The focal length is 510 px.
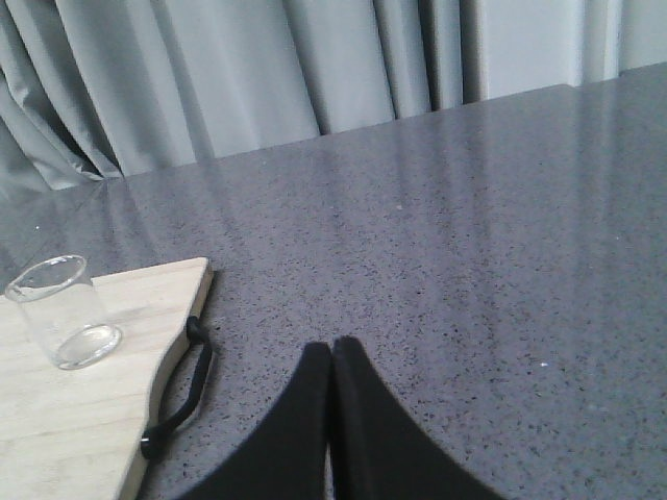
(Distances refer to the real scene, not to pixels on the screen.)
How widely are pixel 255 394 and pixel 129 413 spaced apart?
7.0cm

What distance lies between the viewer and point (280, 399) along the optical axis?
0.286ft

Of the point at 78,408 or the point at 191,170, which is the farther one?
the point at 191,170

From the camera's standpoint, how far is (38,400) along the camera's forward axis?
316mm

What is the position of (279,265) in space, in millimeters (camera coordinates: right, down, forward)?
(-50, 22, 437)

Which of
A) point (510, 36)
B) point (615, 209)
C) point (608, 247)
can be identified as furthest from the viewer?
point (510, 36)

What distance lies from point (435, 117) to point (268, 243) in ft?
1.14

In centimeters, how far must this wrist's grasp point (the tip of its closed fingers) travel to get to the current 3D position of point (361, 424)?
3.8

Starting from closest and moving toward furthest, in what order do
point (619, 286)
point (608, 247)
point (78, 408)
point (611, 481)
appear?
point (611, 481), point (78, 408), point (619, 286), point (608, 247)

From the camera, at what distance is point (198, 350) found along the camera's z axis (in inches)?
13.98

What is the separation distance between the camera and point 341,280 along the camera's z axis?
0.40 m

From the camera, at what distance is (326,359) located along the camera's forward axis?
4.01 inches

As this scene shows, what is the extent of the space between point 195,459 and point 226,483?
0.768 ft

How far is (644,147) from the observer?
19.47 inches

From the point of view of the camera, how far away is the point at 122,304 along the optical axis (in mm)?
398

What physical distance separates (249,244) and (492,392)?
277 millimetres

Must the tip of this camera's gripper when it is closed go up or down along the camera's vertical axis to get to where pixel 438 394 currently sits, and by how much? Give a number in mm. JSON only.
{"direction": "down", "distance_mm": 53}

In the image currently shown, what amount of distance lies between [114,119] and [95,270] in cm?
28.4

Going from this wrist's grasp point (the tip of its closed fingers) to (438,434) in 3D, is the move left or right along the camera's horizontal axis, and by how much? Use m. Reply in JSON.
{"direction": "right", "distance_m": 0.050}

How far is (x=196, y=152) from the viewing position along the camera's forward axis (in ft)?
2.48

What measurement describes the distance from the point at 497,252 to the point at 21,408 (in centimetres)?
33.5

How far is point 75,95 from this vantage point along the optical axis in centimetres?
68.1

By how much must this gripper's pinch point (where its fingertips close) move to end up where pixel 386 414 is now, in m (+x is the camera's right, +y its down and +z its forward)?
(0.007, -0.004, -0.035)

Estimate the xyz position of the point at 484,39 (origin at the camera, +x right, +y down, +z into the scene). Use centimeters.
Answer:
(19.5, -26.6, 68.2)

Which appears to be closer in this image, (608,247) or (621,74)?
(608,247)

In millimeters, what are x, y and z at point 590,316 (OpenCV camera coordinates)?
(152, 46, 309)
